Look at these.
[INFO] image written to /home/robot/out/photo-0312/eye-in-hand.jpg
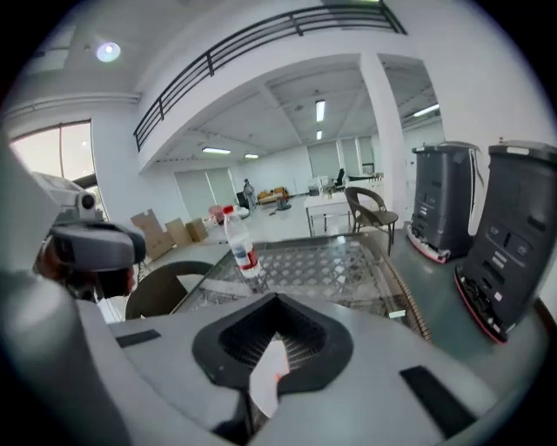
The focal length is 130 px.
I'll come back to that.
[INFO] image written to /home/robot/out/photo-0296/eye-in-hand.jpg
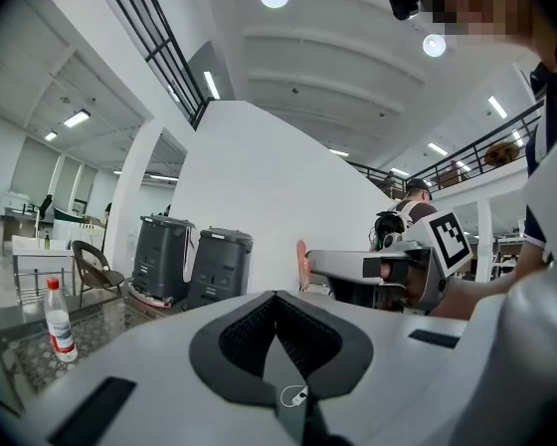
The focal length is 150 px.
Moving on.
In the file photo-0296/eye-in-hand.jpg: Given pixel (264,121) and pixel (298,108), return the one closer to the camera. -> Pixel (264,121).
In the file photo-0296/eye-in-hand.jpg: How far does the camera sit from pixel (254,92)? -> 13.9 ft.
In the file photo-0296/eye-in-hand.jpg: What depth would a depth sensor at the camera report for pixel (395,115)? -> 12.7 ft.
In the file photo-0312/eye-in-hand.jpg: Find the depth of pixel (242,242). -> 1.2 ft.
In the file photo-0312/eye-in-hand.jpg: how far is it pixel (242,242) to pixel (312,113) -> 12.9 ft.
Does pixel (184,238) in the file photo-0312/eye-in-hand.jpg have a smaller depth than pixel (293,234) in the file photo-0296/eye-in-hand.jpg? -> No.
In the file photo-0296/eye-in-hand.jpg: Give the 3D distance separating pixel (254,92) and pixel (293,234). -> 17.4 ft.
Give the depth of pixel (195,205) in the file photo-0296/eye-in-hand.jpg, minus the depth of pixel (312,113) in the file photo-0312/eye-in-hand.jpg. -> -1.7 ft.
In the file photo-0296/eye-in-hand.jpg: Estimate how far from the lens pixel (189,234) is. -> 5.7 ft.
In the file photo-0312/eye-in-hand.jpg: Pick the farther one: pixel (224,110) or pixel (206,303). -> Pixel (224,110).
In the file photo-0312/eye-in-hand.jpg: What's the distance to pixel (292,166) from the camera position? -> 18.8 ft.
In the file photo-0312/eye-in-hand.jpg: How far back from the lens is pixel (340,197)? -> 5.5 ft.
